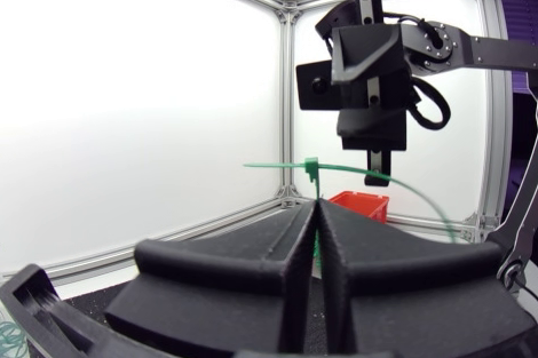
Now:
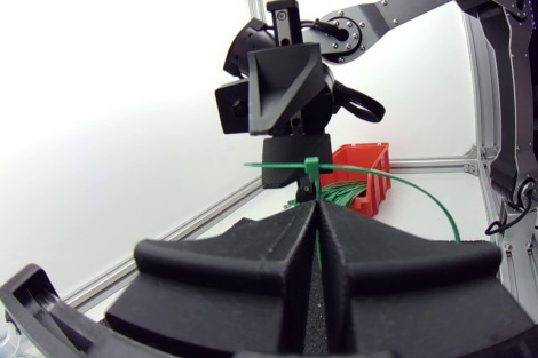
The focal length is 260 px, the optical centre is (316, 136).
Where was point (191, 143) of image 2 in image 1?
[196, 158]
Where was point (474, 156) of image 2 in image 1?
[473, 223]
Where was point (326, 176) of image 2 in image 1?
hidden
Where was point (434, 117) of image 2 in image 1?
[440, 178]
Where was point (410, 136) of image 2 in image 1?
[413, 195]
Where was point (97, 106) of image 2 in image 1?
[113, 102]
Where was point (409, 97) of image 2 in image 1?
[419, 155]
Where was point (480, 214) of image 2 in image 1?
hidden
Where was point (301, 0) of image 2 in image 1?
hidden
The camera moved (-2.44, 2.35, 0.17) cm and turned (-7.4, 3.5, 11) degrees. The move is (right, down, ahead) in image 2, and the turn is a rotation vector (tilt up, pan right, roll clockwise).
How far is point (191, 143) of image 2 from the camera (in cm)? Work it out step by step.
In image 1: (196, 158)
Lens distortion: too large to triangulate
Depth by eye ≈ 67.4 cm
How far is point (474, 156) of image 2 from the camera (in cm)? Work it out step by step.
In image 1: (473, 223)
Lens distortion: too large to triangulate
Depth by eye ≈ 68.5 cm
